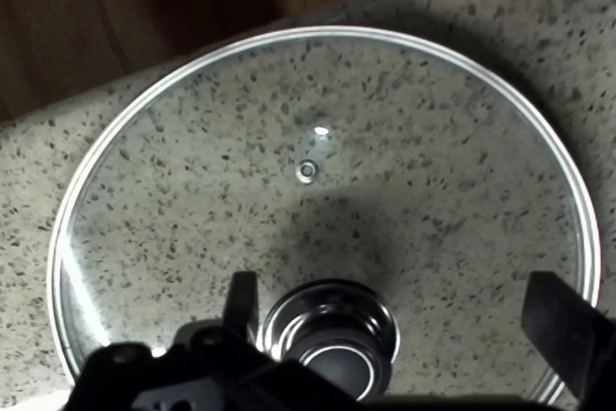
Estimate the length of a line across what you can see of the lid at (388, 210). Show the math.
True span ≈ 24.9 cm
Endpoints: (65, 194), (595, 221)
Span in pixels = √((595 - 65)² + (221 - 194)²) = 531 px
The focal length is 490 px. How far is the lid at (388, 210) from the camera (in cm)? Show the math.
Depth = focal length × true span / span in pixels = 490 × 24.9 / 531 = 23.0 cm
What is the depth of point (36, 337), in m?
0.26
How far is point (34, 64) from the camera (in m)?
0.97
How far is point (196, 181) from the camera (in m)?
0.23
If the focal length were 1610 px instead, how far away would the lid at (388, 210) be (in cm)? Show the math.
Depth = focal length × true span / span in pixels = 1610 × 24.9 / 531 = 75.5 cm
